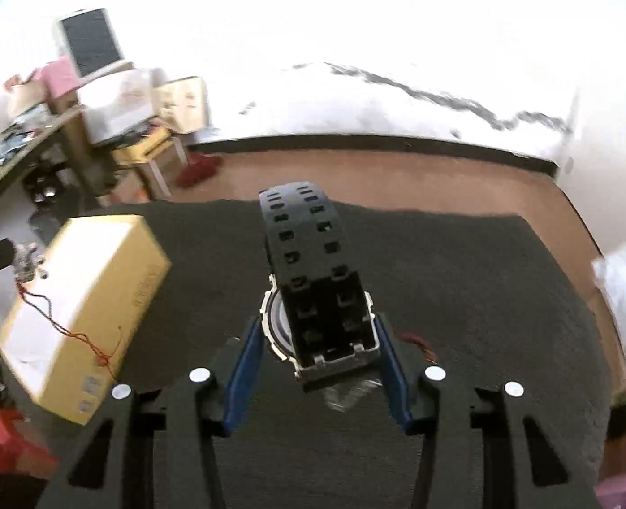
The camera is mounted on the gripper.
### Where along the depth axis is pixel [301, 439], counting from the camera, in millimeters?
233mm

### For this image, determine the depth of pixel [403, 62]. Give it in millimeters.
1099mm

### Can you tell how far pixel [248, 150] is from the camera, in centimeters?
165.9cm

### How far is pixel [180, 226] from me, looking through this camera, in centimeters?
49.3cm

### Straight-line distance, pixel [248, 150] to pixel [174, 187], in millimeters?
531mm

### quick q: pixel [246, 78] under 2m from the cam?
yes

